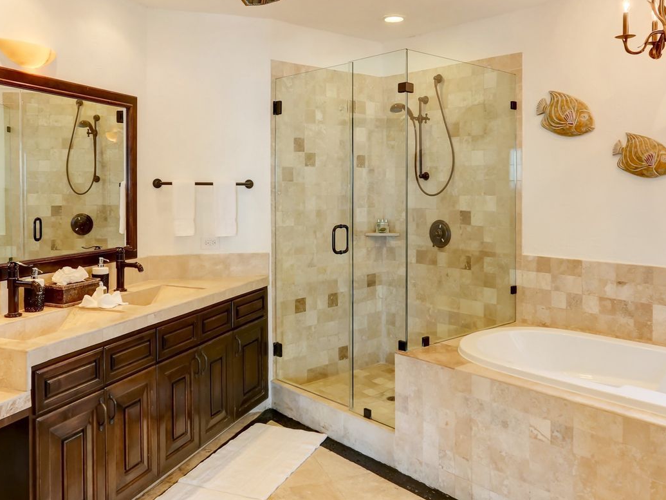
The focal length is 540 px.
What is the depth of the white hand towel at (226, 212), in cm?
352.3
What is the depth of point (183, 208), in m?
3.441
